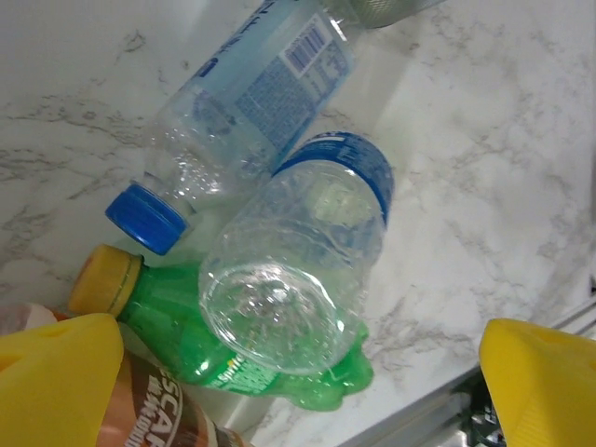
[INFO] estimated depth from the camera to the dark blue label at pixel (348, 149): 7.1 inches
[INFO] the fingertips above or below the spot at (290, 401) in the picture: above
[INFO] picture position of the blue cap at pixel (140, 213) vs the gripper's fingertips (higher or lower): higher
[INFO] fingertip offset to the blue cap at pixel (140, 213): left: 2.7 inches, up: 0.0 inches and forward: 2.6 inches
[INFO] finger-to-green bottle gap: 3.4 inches
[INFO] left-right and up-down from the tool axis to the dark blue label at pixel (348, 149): right: 0.9 inches and up: 0.6 inches
